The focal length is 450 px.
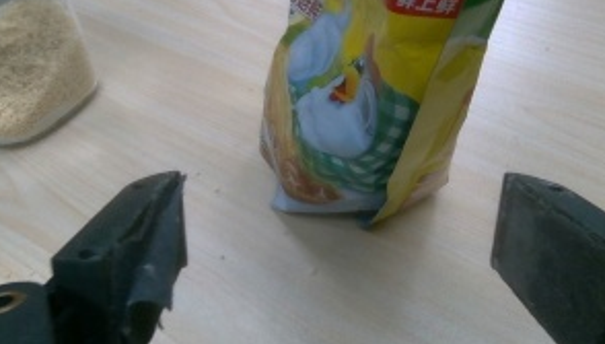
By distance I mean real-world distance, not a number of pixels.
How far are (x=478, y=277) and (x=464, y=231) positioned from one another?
0.83 inches

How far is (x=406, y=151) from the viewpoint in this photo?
0.129 m

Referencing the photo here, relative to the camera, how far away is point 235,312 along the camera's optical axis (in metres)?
0.167

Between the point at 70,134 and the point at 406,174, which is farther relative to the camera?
the point at 70,134

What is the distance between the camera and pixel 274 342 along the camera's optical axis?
159mm

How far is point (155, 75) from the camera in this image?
26.4 centimetres

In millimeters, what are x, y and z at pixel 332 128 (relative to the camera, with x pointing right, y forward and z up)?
(9, 142, 14)

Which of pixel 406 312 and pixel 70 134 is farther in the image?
pixel 70 134

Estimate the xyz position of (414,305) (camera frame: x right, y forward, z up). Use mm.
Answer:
(42, 168, -50)

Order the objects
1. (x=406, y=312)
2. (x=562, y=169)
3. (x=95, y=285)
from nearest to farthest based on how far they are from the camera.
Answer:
(x=95, y=285)
(x=406, y=312)
(x=562, y=169)

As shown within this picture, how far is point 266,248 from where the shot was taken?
185mm

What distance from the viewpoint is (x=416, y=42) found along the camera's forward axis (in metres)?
0.101

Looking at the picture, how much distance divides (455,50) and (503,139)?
0.474 feet

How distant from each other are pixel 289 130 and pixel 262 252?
0.173 feet

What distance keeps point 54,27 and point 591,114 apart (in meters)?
0.274

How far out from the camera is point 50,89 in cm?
21.8

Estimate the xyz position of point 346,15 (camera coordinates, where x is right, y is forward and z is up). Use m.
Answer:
(0.014, 0.144, 0.051)

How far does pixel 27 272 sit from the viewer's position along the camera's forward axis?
17.8 cm

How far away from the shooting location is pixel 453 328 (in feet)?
0.532

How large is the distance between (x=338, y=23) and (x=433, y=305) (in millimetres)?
108

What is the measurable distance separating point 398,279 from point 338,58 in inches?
3.47

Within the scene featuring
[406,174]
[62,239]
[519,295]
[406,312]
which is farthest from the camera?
[62,239]

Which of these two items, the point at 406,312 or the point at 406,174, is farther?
the point at 406,312
